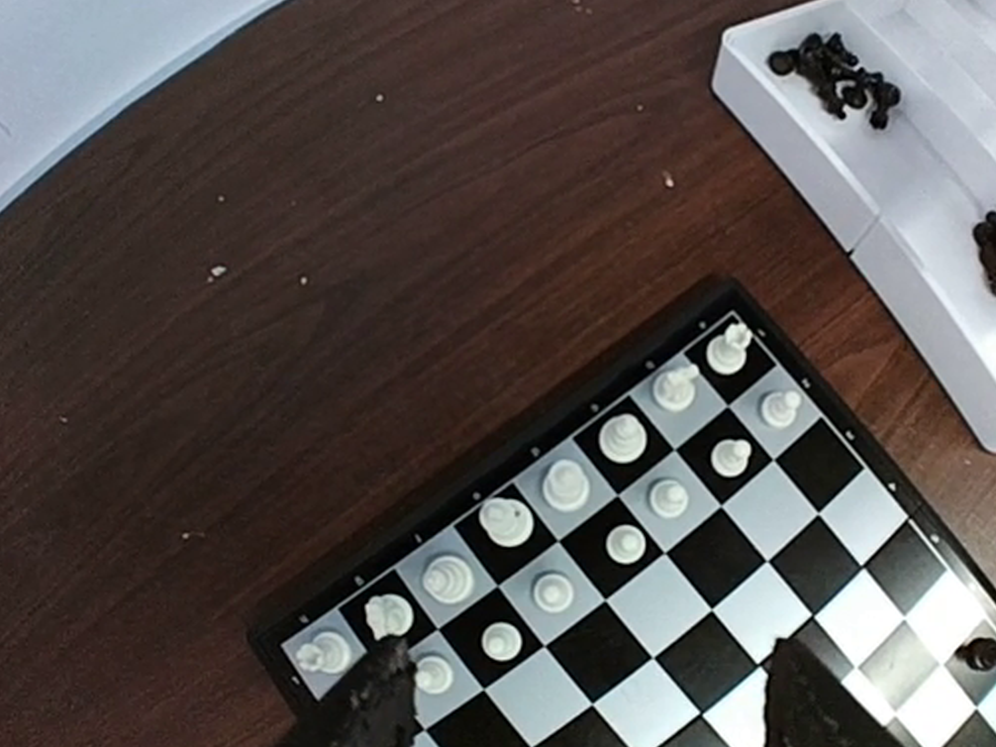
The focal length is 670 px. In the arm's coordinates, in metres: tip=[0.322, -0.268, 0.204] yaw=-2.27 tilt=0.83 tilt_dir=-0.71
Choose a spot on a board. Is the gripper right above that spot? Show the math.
Board: pixel (634, 686)
Going straight down, the gripper lands at: (584, 630)
Error right in the image ~ 0.021 m
Error up in the image ~ -0.023 m
Image right, in the arm's axes = (cos(yaw), sin(yaw)) = (cos(-2.27), sin(-2.27)) = (-0.644, -0.765)
Image up, in the arm's axes = (-sin(yaw), cos(yaw)) = (0.765, -0.644)
Move = error right * image right + error up * image up = 0.021 * (-0.644, -0.765) + (-0.023) * (0.765, -0.644) = (-0.031, -0.001) m
Target = tip + move = (0.322, -0.268) + (-0.031, -0.001) = (0.291, -0.269) m
Distance to move = sqrt((-0.031)**2 + (-0.001)**2) = 0.031 m
Lined up (within 0.02 m)? 0.031 >= 0.02, so no
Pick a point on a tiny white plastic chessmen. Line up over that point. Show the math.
Tiny white plastic chessmen: pixel (727, 349)
Going straight down, the gripper lands at: (584, 630)
Error right in the image ~ 0.062 m
Error up in the image ~ 0.120 m
Image right, in the arm's axes = (cos(yaw), sin(yaw)) = (cos(-2.27), sin(-2.27)) = (-0.644, -0.765)
Image up, in the arm's axes = (-sin(yaw), cos(yaw)) = (0.765, -0.644)
Move = error right * image right + error up * image up = 0.062 * (-0.644, -0.765) + 0.120 * (0.765, -0.644) = (0.052, -0.125) m
Target = tip + move = (0.322, -0.268) + (0.052, -0.125) = (0.374, -0.393) m
Distance to move = sqrt(0.052**2 + (-0.125)**2) = 0.135 m
Lined up to begin with (within 0.02 m)? 0.135 >= 0.02, so no
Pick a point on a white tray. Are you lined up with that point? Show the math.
White tray: pixel (995, 80)
Going straight down, the gripper lands at: (584, 630)
Error right in the image ~ 0.274 m
Error up in the image ~ 0.316 m
Image right, in the arm's axes = (cos(yaw), sin(yaw)) = (cos(-2.27), sin(-2.27)) = (-0.644, -0.765)
Image up, in the arm's axes = (-sin(yaw), cos(yaw)) = (0.765, -0.644)
Move = error right * image right + error up * image up = 0.274 * (-0.644, -0.765) + 0.316 * (0.765, -0.644) = (0.065, -0.413) m
Target = tip + move = (0.322, -0.268) + (0.065, -0.413) = (0.387, -0.681) m
Distance to move = sqrt(0.065**2 + (-0.413)**2) = 0.418 m
Lined up (within 0.02 m)? 0.418 >= 0.02, so no
